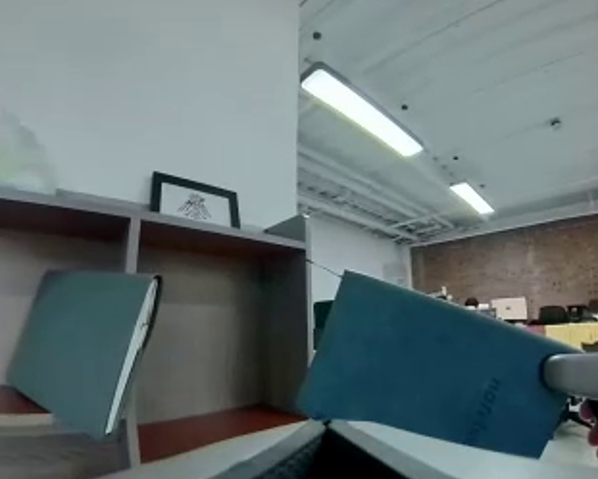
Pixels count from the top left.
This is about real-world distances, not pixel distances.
What's the distance between the spot at pixel column 545, row 112 and the spot at pixel column 243, row 85? 2.91 m.
Distance of the spot at pixel column 331, row 441 relative to the spot at pixel column 523, row 70? 2.74 m.
The spot at pixel column 89, row 172 is how far from the camera? 0.39 m.
What distance is the spot at pixel column 331, row 441 from the camera at? 0.09 m.
From where this photo was taken, how far away is the spot at pixel column 523, row 70? 1.74 m.
Find the distance between the spot at pixel column 533, row 226 and the camera. 3.92 m.
